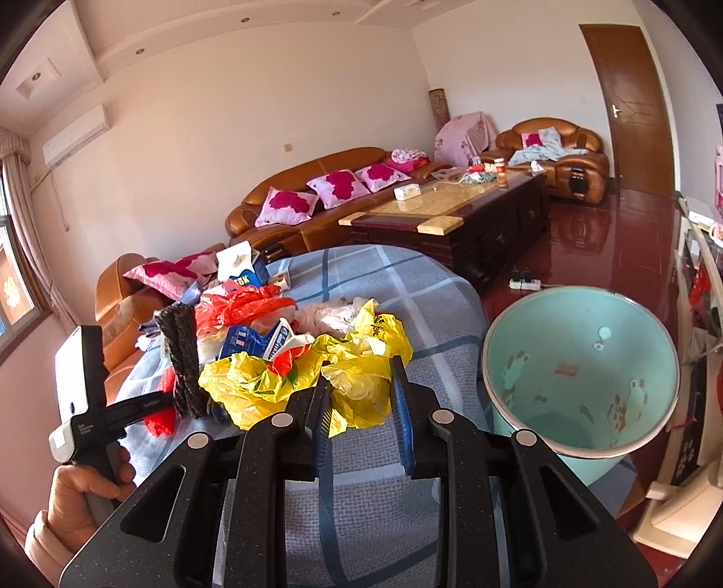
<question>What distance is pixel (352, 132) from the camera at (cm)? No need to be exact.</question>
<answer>298</answer>
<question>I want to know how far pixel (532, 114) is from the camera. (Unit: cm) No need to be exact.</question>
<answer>245</answer>
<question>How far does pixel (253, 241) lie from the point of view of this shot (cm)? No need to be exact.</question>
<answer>189</answer>
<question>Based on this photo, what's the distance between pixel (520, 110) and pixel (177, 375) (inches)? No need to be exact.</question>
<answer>161</answer>
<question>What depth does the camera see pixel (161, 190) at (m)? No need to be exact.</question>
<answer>2.07</answer>
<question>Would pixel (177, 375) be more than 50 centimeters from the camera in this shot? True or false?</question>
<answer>false</answer>
